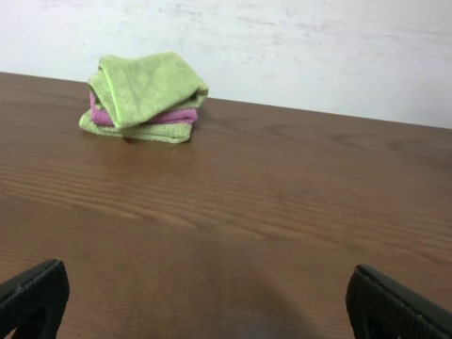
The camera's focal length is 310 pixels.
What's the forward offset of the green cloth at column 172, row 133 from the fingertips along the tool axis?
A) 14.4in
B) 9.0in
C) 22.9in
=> A) 14.4in
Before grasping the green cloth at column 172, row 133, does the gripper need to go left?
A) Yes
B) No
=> A) Yes
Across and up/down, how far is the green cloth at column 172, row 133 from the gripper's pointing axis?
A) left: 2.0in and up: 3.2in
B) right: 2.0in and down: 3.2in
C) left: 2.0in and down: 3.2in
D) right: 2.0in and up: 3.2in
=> C) left: 2.0in and down: 3.2in
